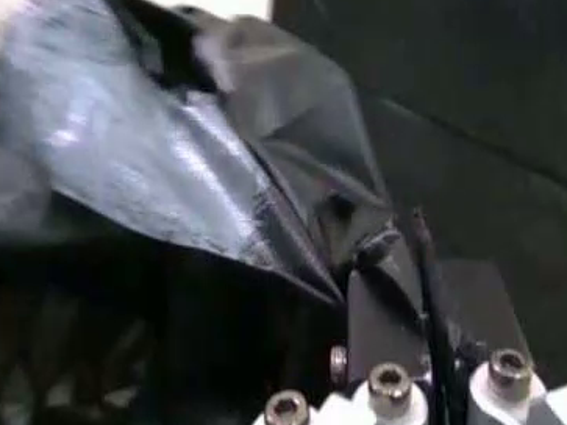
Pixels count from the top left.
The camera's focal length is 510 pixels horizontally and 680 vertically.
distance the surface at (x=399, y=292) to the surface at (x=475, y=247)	28.3 cm
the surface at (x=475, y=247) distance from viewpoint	36.9 cm
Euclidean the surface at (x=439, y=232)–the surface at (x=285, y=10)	18.0 cm
